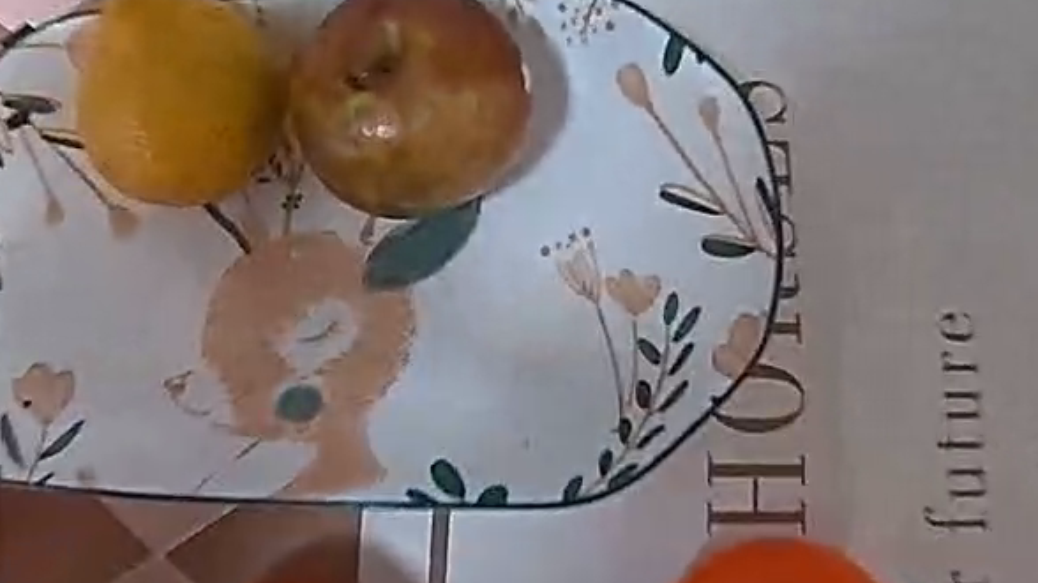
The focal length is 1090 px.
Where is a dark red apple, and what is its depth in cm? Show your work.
Location: (412, 99)
Edge pixels: (290, 99), (530, 99)
Apparent span = 530 − 290 = 240 px
Physical span ≈ 6.3 cm
Depth = focal length × physical span / apparent span = 1090 × 6.3 / 240 = 28.6 cm
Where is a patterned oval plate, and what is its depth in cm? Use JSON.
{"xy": [539, 340], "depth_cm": 30.5}
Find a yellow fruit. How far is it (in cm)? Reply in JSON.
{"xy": [186, 92], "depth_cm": 28.2}
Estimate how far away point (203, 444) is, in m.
0.300
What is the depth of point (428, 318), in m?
0.311
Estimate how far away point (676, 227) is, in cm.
30.7
